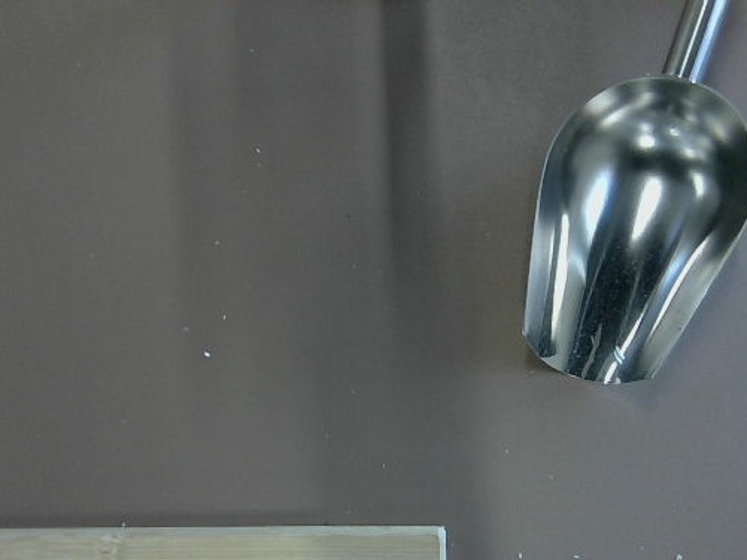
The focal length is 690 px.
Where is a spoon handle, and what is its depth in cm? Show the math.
Position in the image: (700, 23)
Endpoints: (676, 30), (712, 42)
Apparent size = √((712 - 676)² + (42 - 30)²) = 38 px
Physical size ≈ 1.8 cm
Distance = focal length · physical size / apparent size = 690 · 1.8 / 38 = 32.7 cm
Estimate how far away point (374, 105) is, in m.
0.380
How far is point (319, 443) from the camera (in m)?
0.382
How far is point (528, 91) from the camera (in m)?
0.369
